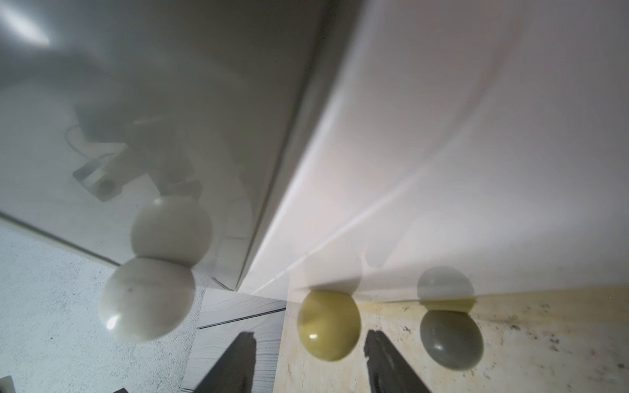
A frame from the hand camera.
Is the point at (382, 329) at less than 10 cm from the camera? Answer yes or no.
no

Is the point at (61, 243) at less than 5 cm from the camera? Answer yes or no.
no

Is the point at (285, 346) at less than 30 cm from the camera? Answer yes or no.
no

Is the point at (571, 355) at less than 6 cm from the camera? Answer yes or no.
no

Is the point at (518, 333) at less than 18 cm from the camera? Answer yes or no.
yes

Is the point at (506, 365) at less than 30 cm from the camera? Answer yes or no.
yes

